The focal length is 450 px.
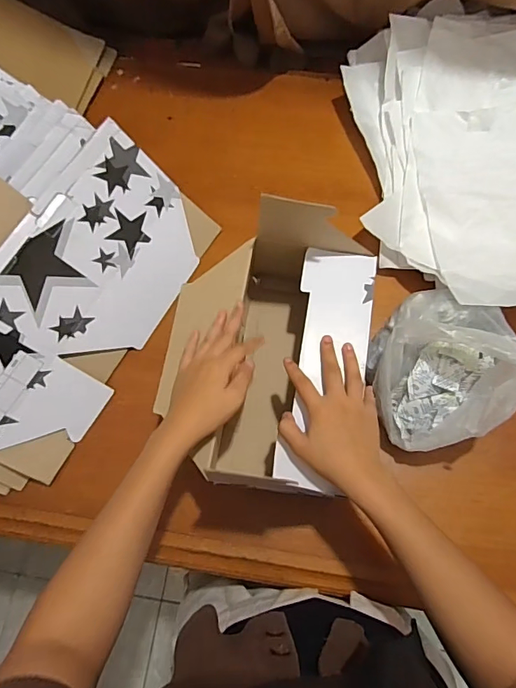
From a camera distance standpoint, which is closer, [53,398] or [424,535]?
[424,535]

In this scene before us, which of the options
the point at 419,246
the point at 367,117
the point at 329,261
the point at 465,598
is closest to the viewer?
the point at 465,598

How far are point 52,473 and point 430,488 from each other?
18.51 inches

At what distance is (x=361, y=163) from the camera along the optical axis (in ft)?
2.203

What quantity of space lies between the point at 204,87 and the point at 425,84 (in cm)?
35.5

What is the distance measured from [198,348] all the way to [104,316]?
17.6cm

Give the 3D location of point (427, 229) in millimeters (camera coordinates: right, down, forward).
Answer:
(233, -157, 609)

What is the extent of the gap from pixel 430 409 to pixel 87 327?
437 millimetres

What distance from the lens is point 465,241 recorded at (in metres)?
0.593

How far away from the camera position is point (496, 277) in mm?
553

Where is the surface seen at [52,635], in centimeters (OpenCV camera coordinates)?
(-14.9, 21.3, 32.5)

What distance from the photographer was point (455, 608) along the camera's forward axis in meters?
0.348

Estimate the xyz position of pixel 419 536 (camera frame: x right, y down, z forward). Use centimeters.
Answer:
(13.8, 16.5, 37.4)

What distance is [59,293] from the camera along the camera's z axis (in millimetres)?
557

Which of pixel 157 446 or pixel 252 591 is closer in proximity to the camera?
pixel 157 446

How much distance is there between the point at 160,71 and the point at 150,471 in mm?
702

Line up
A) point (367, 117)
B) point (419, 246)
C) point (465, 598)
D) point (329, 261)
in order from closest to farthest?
point (465, 598) → point (329, 261) → point (419, 246) → point (367, 117)

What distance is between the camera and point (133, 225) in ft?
1.973

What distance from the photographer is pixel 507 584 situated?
501 millimetres

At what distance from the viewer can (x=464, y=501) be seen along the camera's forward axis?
532 millimetres

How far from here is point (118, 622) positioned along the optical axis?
36.0cm

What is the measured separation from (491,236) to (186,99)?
529mm
